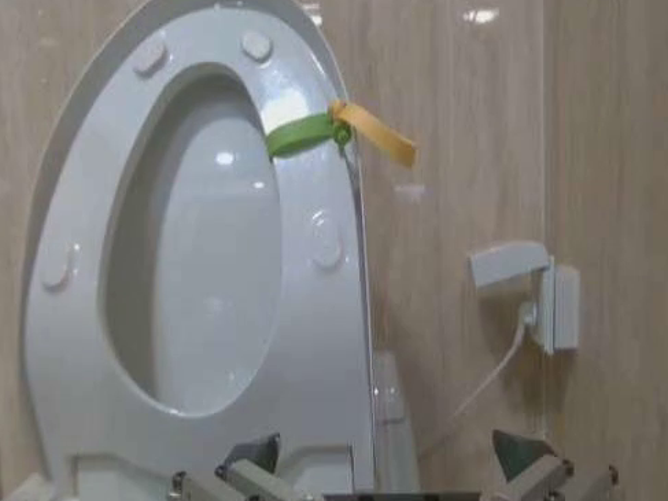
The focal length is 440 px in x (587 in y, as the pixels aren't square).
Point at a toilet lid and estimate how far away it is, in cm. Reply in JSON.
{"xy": [195, 323], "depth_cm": 53.7}
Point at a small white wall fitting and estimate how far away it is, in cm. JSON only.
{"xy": [509, 261], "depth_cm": 67.4}
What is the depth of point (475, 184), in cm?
79.7
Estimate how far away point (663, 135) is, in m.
0.46
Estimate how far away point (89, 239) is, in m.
0.48
